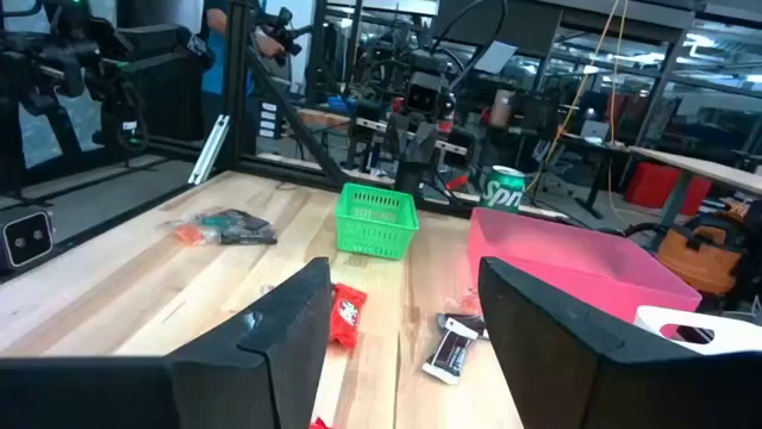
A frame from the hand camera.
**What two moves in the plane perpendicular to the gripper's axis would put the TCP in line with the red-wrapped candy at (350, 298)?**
left: 4.1 centimetres, down: 17.4 centimetres

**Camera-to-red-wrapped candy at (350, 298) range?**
roughly 40.9 centimetres

